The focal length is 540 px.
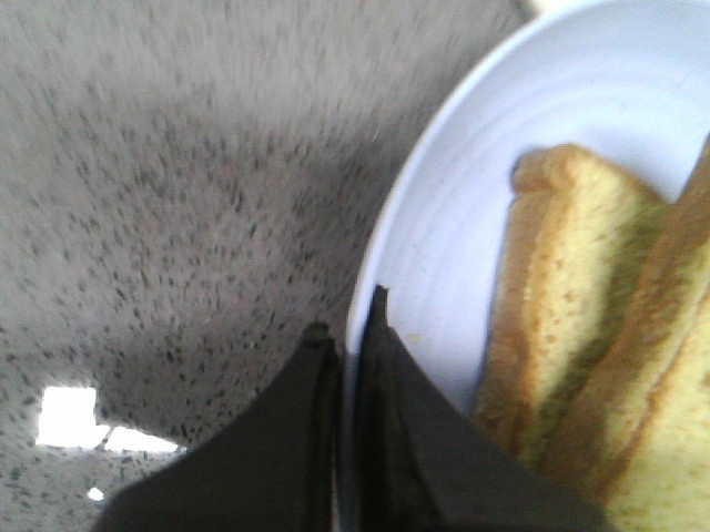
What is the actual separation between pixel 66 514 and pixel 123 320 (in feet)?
0.187

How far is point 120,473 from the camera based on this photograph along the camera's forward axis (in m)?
0.162

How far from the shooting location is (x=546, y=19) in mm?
156

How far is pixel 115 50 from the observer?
175mm

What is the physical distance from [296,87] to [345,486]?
5.06 inches

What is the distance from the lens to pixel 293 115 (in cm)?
18.3

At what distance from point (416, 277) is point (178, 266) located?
75 mm

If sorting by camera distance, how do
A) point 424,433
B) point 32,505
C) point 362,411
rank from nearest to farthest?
point 424,433
point 362,411
point 32,505

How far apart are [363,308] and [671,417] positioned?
89 millimetres

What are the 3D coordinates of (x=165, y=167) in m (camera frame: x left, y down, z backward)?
(0.061, -0.023, -0.174)

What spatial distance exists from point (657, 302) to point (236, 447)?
13.3cm

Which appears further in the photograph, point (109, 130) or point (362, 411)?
point (109, 130)

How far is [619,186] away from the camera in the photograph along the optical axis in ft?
0.578

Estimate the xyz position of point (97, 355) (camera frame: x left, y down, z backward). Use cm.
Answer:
(7.8, 3.4, -16.4)

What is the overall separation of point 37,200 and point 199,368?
7.1 cm

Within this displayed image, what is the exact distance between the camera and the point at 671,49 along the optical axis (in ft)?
0.605

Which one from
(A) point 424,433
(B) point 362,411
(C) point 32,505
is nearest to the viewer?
(A) point 424,433

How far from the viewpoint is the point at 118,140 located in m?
0.172

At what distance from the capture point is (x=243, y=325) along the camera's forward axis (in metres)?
0.173

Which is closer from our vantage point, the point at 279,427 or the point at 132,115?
the point at 279,427

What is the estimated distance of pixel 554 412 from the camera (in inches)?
6.42

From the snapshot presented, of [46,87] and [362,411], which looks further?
[46,87]

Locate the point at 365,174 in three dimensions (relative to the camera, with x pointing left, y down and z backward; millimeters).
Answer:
(-3, -23, -186)
